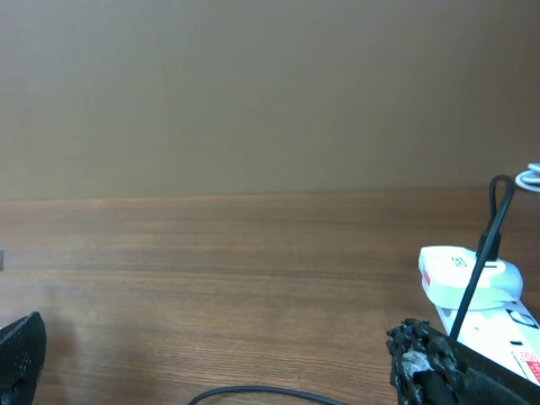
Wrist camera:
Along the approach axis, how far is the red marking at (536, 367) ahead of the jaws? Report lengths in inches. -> 4.3
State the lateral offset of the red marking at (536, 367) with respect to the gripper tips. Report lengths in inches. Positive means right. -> +8.5
